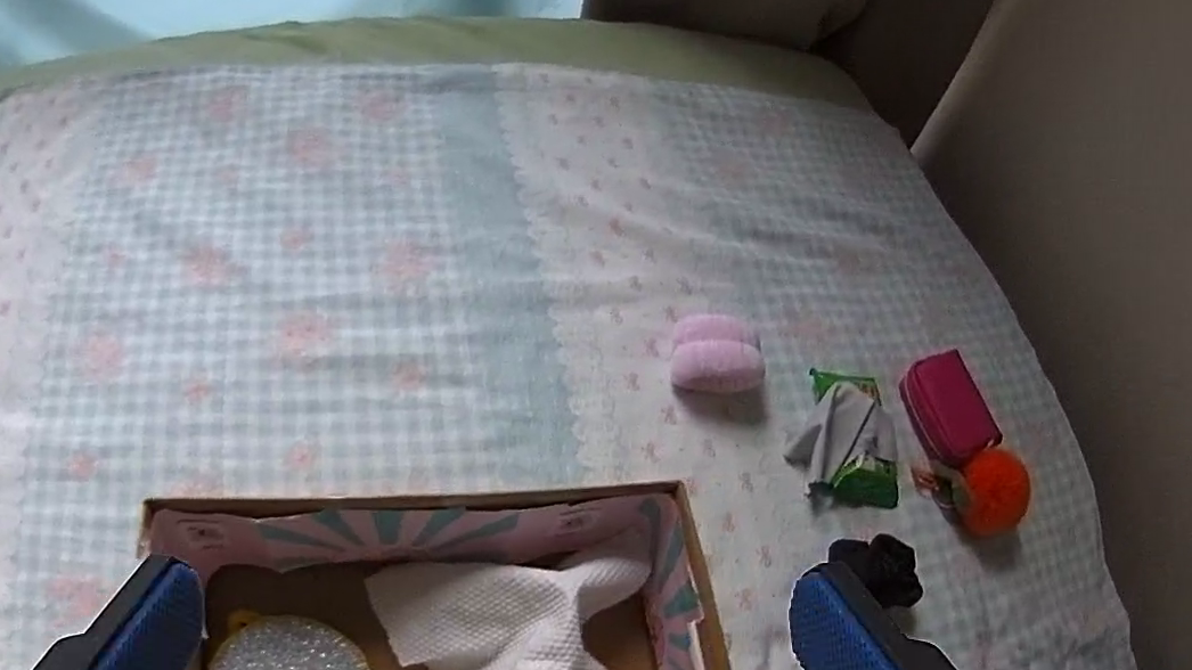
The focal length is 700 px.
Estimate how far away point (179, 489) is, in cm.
45.7
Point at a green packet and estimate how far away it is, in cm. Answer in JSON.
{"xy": [868, 487], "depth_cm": 50.3}
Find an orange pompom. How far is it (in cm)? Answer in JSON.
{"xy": [995, 490], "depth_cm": 46.6}
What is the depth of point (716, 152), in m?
0.694
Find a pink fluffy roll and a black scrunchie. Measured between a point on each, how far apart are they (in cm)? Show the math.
Pink fluffy roll: pixel (713, 366), depth ≈ 51.5 cm
Black scrunchie: pixel (880, 563), depth ≈ 44.7 cm
Difference across the image ≈ 18.6 cm
Depth difference = 51.5 − 44.7 = 6.8 cm
Distance = √(difference across the image² + depth difference²) = √(18.6² + 6.8²) = 19.8 cm
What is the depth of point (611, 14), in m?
0.853
